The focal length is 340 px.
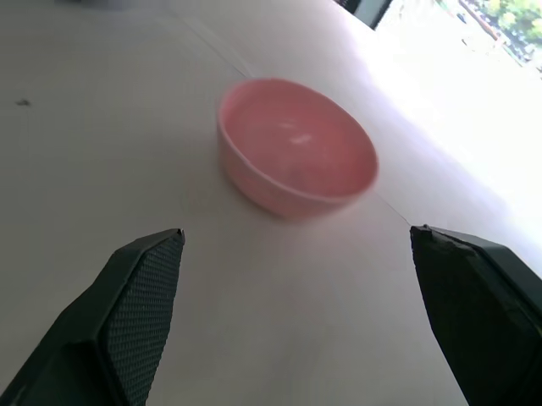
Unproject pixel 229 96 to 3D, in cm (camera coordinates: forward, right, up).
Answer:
(24.6, -2.7, 7.8)

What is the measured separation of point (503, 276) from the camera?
65mm

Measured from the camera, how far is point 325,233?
0.894 feet

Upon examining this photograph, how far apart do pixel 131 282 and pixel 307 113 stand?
0.857 feet

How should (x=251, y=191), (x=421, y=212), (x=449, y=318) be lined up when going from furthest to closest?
(x=421, y=212), (x=251, y=191), (x=449, y=318)

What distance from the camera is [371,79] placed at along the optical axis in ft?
1.649

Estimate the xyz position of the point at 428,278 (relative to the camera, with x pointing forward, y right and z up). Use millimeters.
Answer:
(89, 44, -20)

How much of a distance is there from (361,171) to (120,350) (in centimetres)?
25.0

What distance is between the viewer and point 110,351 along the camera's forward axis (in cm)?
5.8

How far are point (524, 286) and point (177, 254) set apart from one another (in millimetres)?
82

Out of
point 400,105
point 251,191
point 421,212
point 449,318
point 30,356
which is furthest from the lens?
point 400,105

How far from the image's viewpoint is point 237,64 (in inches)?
15.13

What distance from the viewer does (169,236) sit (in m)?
0.091

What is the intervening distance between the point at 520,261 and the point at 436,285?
21 millimetres

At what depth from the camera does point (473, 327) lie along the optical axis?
0.069m

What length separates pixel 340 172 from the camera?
29.9 centimetres

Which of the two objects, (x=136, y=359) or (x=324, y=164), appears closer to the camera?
(x=136, y=359)

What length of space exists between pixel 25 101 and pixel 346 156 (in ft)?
0.835

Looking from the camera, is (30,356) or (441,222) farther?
(441,222)

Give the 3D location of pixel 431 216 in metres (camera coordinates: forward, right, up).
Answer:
(0.348, 0.173, -0.014)

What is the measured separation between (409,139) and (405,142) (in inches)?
0.48

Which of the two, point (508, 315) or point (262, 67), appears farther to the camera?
point (262, 67)

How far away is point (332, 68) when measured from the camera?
47.3cm
